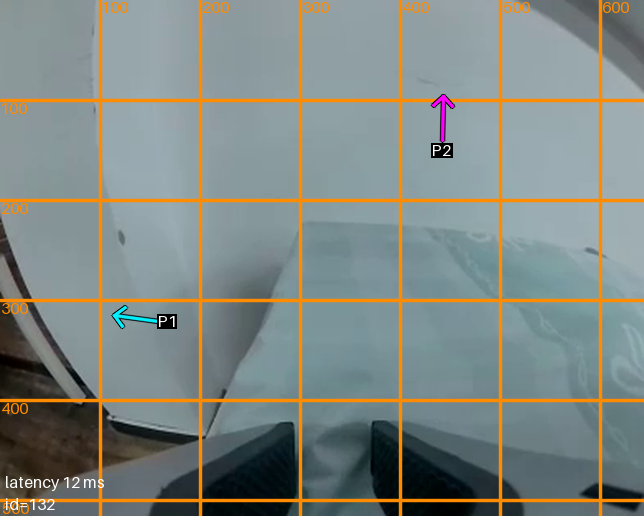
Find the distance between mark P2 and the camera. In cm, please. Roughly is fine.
49 centimetres.
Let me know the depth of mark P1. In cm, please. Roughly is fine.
50 centimetres.
